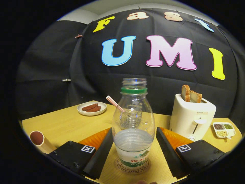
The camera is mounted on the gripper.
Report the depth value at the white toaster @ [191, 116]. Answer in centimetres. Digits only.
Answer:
13.7
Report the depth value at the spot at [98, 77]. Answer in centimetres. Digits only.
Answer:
72.5
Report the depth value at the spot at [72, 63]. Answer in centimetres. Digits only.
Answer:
94.0
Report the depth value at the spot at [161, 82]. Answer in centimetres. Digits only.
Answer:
46.8
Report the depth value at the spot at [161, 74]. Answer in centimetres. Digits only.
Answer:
46.2
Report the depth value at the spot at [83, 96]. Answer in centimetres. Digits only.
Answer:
90.2
